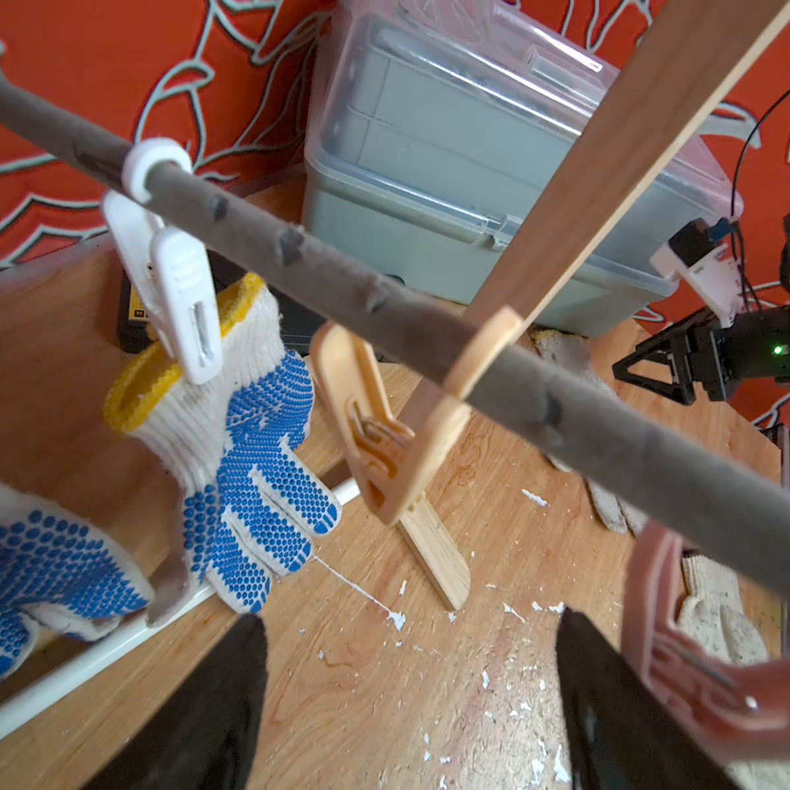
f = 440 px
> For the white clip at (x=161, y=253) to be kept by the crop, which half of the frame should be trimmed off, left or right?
right
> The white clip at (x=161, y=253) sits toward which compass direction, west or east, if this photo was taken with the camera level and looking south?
east
